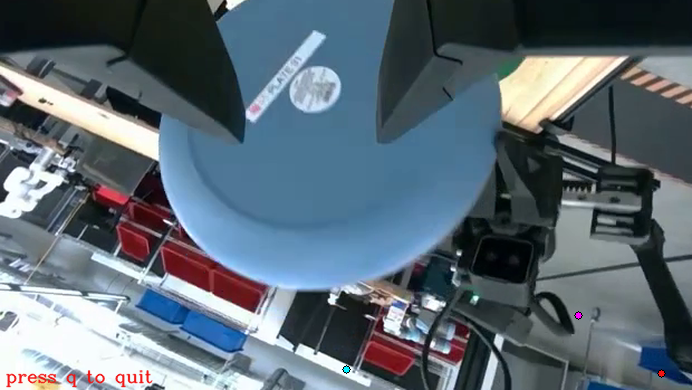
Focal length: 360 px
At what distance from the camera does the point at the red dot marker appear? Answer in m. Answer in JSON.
{"estimate_m": 3.59}
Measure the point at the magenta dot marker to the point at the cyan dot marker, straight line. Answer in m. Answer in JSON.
{"estimate_m": 3.04}
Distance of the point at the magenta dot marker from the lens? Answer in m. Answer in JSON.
{"estimate_m": 4.57}
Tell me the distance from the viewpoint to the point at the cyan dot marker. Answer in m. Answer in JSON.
{"estimate_m": 4.49}
